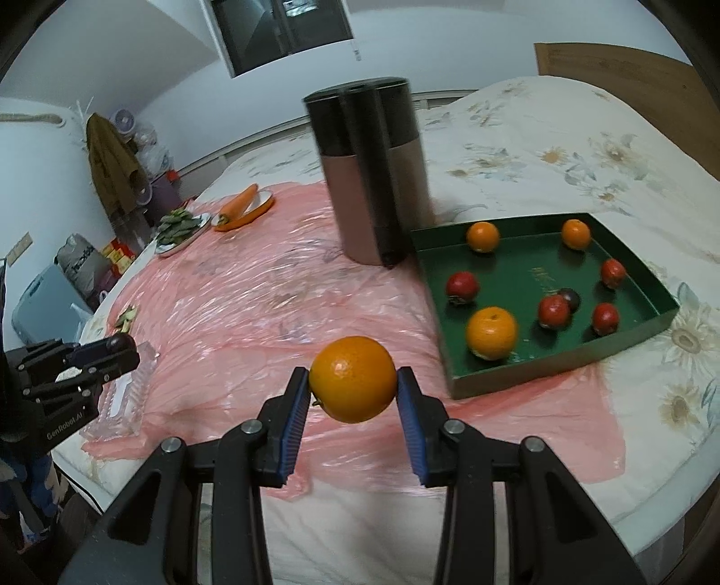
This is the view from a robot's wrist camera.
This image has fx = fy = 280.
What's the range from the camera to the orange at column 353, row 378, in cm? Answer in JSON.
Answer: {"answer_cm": 10}
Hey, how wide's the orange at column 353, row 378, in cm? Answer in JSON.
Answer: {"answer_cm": 3}
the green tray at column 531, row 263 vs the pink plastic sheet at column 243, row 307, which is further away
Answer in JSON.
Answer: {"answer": "pink plastic sheet"}
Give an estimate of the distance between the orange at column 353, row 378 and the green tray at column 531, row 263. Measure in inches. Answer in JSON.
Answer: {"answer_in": 12}
